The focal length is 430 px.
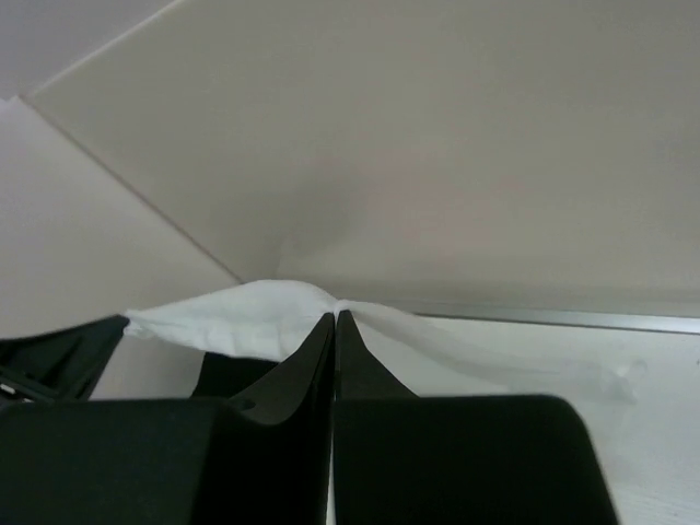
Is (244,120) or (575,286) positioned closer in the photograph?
(244,120)

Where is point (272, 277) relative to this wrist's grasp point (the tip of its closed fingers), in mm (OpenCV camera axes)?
(-161, 4, 758)

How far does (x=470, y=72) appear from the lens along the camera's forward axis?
0.349 metres

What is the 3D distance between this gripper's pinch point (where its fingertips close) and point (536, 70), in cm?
28.8

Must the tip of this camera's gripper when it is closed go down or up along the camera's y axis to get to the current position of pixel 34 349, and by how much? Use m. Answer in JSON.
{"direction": "down", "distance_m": 0.048}

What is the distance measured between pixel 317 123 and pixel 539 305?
41.3 centimetres

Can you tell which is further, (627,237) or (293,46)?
(627,237)

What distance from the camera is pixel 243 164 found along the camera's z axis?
1.895 ft

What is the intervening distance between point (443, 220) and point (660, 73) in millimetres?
267

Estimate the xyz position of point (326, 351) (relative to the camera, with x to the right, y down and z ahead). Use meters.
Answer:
(-0.006, 0.021, 0.108)

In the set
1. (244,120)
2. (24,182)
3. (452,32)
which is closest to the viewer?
(452,32)

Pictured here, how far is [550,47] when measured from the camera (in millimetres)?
309

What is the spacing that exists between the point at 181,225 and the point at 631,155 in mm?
751

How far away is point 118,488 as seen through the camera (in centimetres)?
3.0

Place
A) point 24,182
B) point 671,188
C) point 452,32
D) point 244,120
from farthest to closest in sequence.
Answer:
point 24,182 → point 244,120 → point 671,188 → point 452,32

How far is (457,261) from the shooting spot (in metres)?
0.603

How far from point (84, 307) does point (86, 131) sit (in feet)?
0.947

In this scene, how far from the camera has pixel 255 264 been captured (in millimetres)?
880

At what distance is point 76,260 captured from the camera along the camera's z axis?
70.9cm

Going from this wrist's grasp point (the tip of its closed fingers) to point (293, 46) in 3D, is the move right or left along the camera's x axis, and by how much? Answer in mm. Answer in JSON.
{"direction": "left", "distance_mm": 48}

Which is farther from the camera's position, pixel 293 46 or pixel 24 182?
pixel 24 182

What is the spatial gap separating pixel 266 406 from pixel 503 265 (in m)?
0.546

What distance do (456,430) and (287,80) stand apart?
444mm

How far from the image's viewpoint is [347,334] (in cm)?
11.9

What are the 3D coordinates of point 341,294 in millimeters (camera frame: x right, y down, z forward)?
(-20, 56, 849)

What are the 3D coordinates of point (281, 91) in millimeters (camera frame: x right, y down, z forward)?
(-72, -179, 439)

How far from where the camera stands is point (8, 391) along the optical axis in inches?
12.53
